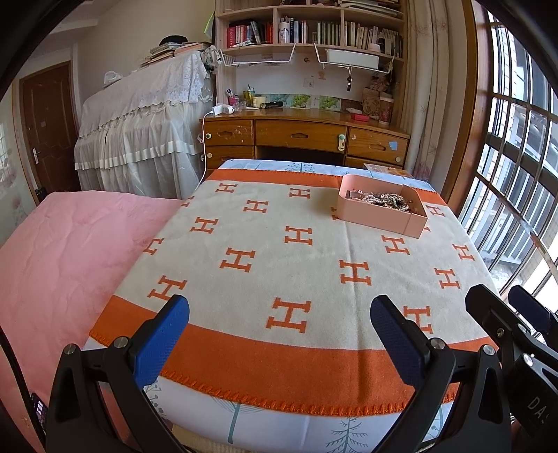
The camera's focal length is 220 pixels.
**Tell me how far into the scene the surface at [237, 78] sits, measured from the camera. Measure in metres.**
around 1.284 metres

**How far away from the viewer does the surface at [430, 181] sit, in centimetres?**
around 90.9 centimetres

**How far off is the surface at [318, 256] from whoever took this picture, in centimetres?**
around 31.8 centimetres

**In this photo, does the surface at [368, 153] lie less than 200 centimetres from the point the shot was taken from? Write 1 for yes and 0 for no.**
1

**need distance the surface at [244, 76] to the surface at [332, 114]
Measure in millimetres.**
around 747 millimetres

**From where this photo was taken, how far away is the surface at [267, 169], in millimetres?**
around 569 millimetres

